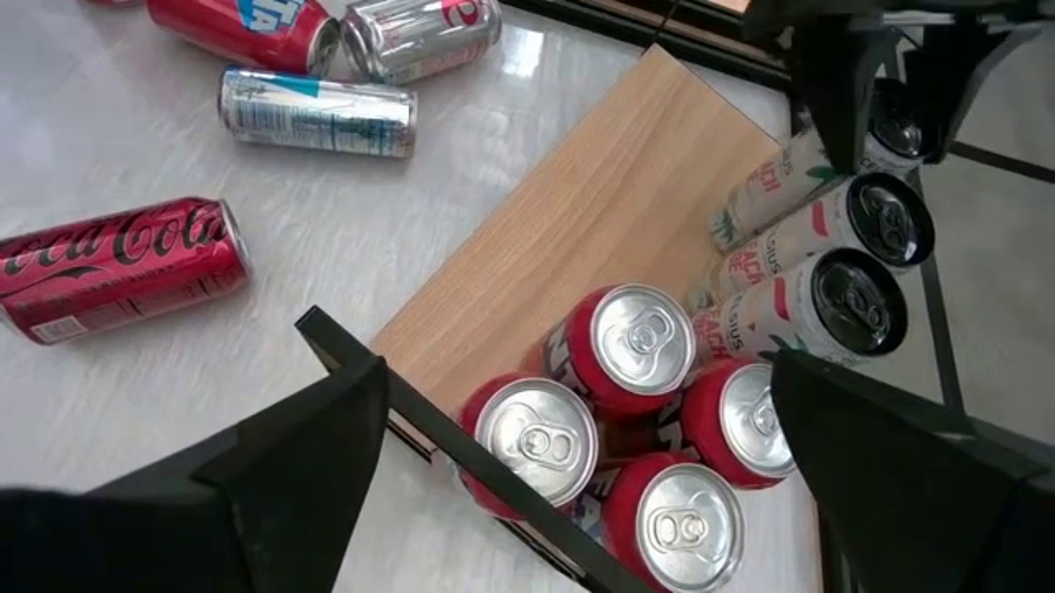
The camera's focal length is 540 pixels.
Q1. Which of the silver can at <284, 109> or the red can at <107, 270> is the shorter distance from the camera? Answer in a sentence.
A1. That's the red can.

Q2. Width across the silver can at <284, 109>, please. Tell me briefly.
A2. roughly 4.6 cm

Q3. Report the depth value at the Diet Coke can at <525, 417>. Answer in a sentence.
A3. The depth is 22.9 cm.

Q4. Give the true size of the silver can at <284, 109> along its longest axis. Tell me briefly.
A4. close to 13.2 cm

